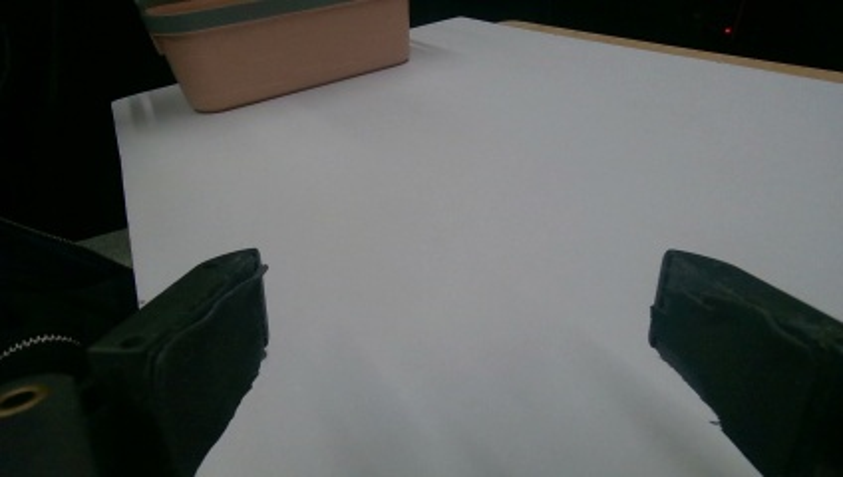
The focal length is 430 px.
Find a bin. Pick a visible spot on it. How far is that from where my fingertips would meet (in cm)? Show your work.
Where the fingertips would meet: at (455, 263), depth ≈ 11.2 cm
Bin: at (277, 46), depth ≈ 40.5 cm
Ahead = object depth - fingertip depth = 40.5 - 11.2 = 29.3 cm
Right of the fingertips ≈ -14.4 cm
Down from the fingertips ≈ -18.7 cm
Distance = sqrt(ahead^2 + right^2 + down^2) = sqrt(29.3^2 + (-14.4)^2 + (-18.7)^2) = 37.6 cm
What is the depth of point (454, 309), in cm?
18.8
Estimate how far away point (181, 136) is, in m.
0.375
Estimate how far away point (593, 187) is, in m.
0.254
